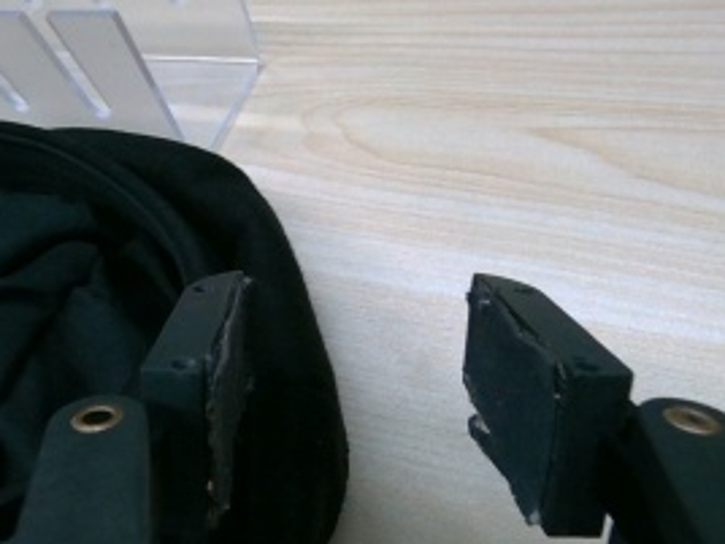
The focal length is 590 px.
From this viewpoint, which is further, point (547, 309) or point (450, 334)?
point (450, 334)

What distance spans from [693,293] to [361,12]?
175mm

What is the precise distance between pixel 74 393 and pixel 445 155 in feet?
0.459

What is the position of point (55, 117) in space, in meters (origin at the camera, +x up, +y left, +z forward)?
(0.057, 0.113, 0.206)

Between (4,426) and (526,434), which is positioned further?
(4,426)

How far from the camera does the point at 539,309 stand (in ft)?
0.291

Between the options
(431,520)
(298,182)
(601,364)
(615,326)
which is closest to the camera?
(601,364)

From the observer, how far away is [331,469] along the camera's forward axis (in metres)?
0.115

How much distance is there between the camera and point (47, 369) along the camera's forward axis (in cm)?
12.1

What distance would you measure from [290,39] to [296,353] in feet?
0.629

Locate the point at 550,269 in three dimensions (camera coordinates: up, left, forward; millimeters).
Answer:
(1, -54, 176)

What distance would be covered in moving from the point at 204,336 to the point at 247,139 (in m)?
0.161

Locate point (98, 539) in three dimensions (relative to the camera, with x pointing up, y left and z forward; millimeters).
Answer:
(-23, 23, 48)

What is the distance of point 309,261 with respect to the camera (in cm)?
19.0

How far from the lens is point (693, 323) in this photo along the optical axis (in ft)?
0.531

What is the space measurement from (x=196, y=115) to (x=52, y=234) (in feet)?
0.311

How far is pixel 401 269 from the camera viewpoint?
0.183 metres

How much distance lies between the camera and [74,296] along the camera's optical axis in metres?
0.138

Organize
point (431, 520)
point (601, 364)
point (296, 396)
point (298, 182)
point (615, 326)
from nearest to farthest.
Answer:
point (601, 364) → point (296, 396) → point (431, 520) → point (615, 326) → point (298, 182)

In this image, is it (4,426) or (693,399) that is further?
(693,399)

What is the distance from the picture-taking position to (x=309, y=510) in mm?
108

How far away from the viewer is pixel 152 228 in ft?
0.500

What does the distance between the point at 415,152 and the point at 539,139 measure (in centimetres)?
4.1
